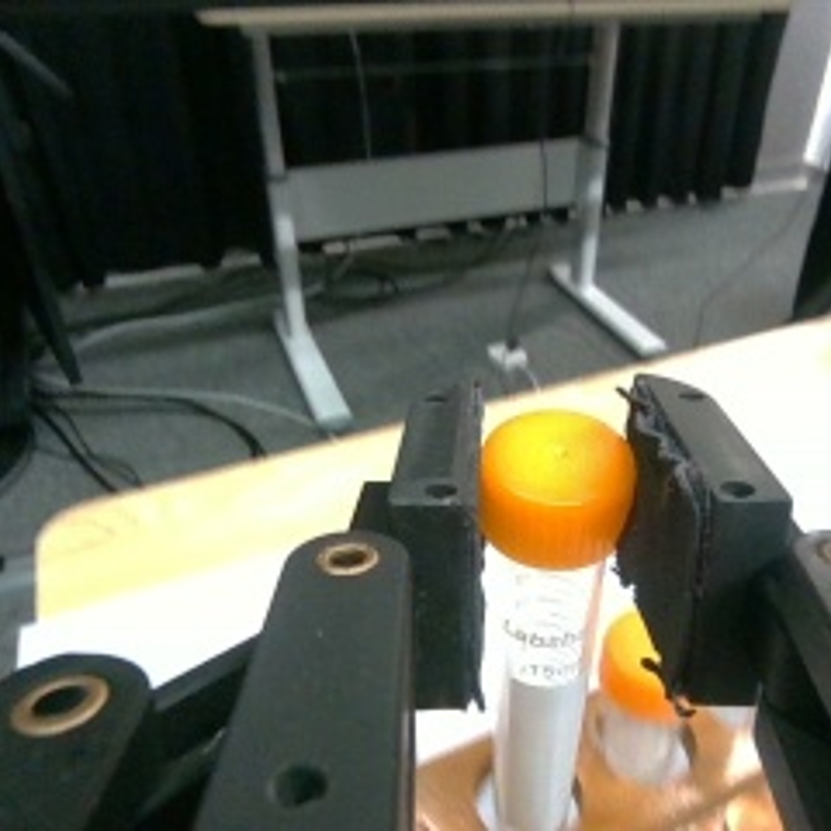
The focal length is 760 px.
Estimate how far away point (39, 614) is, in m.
0.328
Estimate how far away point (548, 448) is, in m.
0.094
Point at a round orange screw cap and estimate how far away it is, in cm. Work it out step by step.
Pixel: (559, 479)
Edge pixels: (552, 569), (560, 414)
Span in pixels = sqrt((560 - 552)^2 + (569 - 414)^2) = 155 px
True span ≈ 2.0 cm
Depth = focal length * true span / span in pixels = 760 * 2.0 / 155 = 9.8 cm
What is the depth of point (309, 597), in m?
0.063
